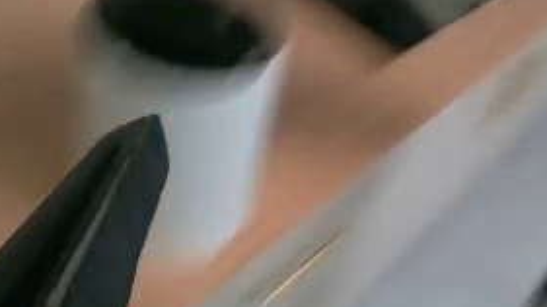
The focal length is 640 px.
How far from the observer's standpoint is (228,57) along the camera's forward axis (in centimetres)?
45.8

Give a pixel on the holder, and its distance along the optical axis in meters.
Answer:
(178,100), 0.424 meters

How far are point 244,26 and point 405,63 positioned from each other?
1.372 feet

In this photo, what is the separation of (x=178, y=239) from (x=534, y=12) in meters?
0.78

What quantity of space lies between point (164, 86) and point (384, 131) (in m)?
0.38

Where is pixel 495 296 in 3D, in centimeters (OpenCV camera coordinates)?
(60.0, 38.8, 164.4)

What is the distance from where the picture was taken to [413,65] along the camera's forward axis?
33.69 inches

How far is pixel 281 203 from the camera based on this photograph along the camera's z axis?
0.63m

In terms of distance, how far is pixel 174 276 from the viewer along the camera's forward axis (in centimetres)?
54.8

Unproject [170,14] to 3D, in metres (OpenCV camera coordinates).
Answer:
(-0.074, -0.102, 0.482)

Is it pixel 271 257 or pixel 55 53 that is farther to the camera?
pixel 55 53

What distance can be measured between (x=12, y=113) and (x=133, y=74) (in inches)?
10.52

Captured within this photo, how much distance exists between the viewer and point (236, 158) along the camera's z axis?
0.49 m

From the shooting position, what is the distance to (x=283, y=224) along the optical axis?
0.62 m

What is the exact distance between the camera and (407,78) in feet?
2.73

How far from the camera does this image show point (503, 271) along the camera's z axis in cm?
170.5
